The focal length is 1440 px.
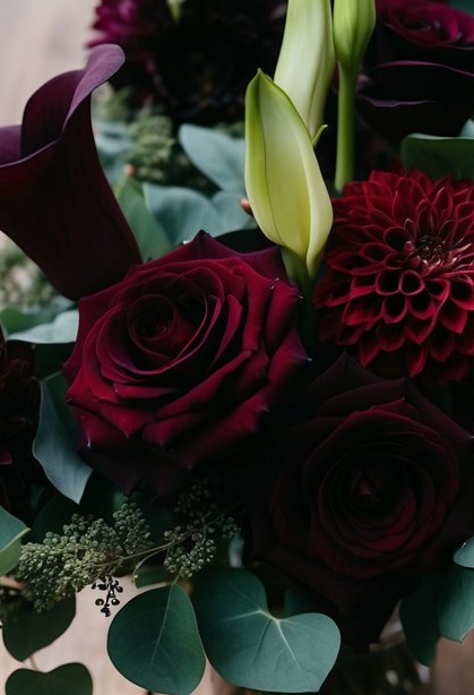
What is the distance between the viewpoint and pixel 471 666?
825 mm

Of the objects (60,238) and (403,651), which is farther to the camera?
(403,651)

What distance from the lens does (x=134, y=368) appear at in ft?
1.78

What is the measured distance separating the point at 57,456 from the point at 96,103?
0.36 m

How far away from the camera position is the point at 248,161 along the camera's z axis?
56cm

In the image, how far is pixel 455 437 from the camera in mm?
560

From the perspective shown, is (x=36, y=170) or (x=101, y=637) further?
(x=101, y=637)

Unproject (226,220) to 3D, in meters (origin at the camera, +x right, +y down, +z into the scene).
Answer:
(0.00, -0.06, 0.68)

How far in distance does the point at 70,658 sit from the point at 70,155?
368 mm

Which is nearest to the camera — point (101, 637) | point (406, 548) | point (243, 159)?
point (406, 548)

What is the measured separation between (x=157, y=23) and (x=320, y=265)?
205mm

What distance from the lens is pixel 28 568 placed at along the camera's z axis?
22.3 inches

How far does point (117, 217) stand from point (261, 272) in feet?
0.27

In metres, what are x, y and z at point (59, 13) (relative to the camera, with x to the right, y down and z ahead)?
(-0.16, -0.30, 1.32)

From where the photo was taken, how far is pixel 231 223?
0.68 metres

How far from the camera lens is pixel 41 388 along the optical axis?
607 millimetres

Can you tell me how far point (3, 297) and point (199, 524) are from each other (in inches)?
8.9

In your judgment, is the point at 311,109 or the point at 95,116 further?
the point at 95,116

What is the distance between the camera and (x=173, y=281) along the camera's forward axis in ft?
1.85

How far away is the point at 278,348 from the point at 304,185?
7 centimetres

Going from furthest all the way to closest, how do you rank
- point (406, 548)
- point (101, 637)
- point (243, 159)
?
point (101, 637)
point (243, 159)
point (406, 548)

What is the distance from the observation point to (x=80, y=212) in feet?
2.00

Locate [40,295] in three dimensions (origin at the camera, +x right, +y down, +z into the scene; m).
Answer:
(-0.10, -0.03, 0.75)
